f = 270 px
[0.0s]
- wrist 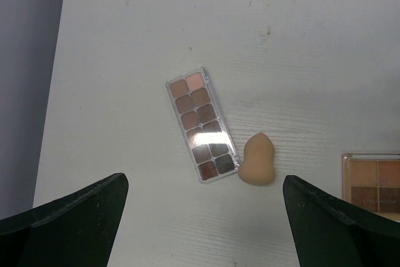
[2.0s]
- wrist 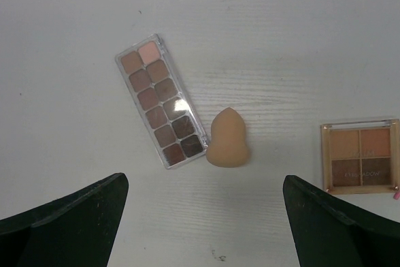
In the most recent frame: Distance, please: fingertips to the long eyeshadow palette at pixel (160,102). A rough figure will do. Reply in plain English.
Straight-line range from the fingertips to the long eyeshadow palette at pixel (160,102): 15 centimeters.
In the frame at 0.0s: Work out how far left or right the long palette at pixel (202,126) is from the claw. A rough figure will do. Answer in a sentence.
With respect to the gripper tips, the lateral displacement of the long palette at pixel (202,126) is 1 centimeter left.
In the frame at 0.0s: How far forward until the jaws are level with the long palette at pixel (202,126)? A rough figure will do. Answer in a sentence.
The forward offset of the long palette at pixel (202,126) from the gripper's fingertips along the gripper's axis is 14 centimeters.
